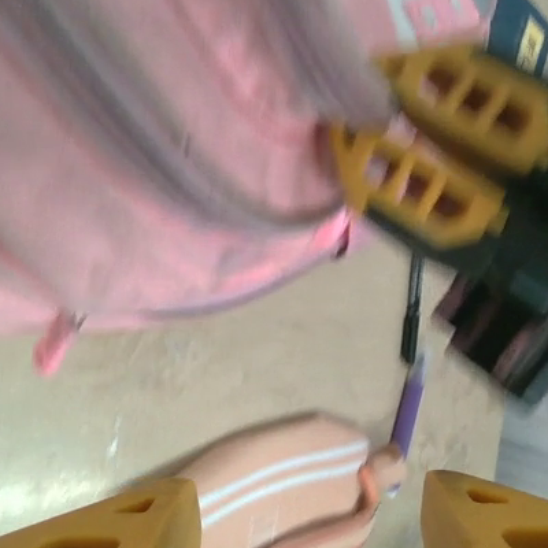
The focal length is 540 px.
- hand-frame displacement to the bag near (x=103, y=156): 5.2 cm left, 4.6 cm up, 6.9 cm forward
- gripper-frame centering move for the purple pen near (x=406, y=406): 8.8 cm right, 21.2 cm down
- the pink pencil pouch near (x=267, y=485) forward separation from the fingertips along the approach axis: 18.8 cm
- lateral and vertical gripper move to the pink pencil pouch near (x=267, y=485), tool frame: 2.4 cm left, 18.5 cm down
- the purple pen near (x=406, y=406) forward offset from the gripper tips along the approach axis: 30.7 cm
